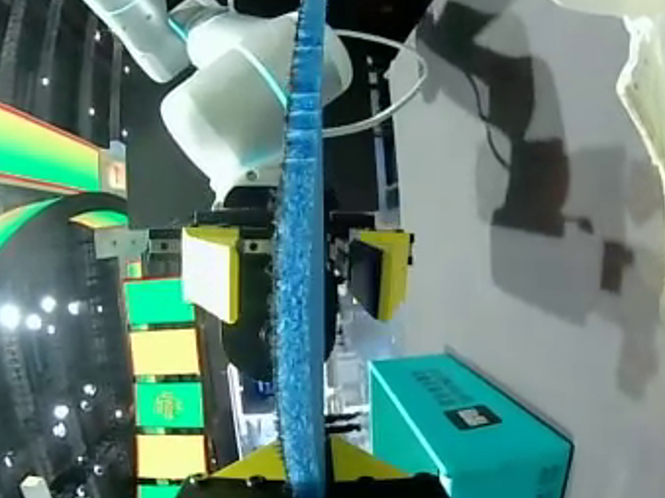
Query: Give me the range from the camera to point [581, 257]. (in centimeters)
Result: Around 33.7 centimeters.
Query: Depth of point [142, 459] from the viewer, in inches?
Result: Around 247.6 inches.
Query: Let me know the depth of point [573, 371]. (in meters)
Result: Around 0.344 meters.
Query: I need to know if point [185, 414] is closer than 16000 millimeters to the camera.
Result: Yes.
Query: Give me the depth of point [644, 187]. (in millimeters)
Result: Around 250 millimeters.
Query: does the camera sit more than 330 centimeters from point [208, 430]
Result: Yes.
